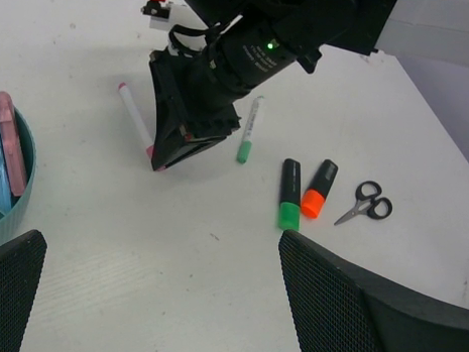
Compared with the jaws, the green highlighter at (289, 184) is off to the right.
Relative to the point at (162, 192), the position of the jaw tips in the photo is lower.
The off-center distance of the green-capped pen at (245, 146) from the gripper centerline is 3.9 inches right.
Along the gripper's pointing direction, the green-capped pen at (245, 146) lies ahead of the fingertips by 12.1 inches.
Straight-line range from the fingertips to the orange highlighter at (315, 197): 16.0 inches.
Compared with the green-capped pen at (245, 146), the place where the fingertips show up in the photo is lower.
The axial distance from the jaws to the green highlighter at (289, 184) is 10.3 inches.
